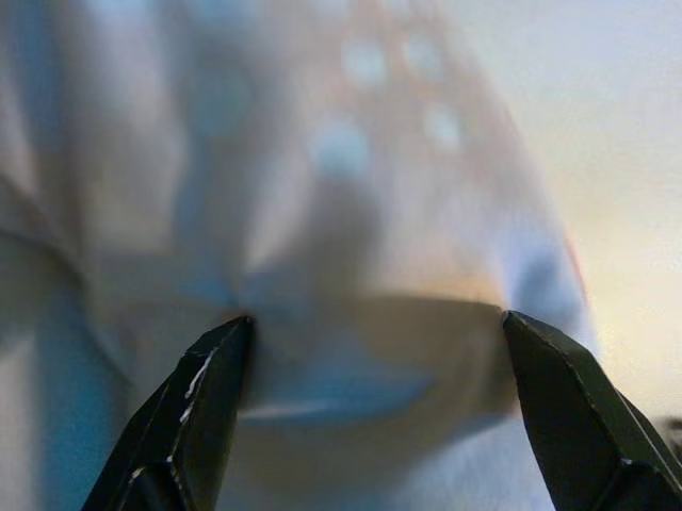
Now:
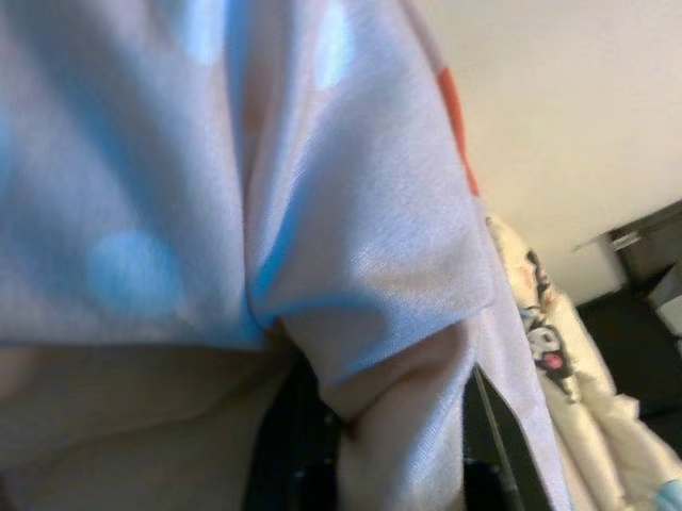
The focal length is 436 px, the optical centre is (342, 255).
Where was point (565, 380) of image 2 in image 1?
out of view
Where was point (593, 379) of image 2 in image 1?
out of view
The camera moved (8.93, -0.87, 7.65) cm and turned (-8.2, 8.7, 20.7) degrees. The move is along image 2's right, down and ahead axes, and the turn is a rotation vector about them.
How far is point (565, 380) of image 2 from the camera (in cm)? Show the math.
Same point in image 1: out of view, so can't triangulate
Estimated depth ~ 91.2 cm
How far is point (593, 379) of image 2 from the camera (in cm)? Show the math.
Same point in image 1: out of view, so can't triangulate
Estimated depth ~ 98.7 cm
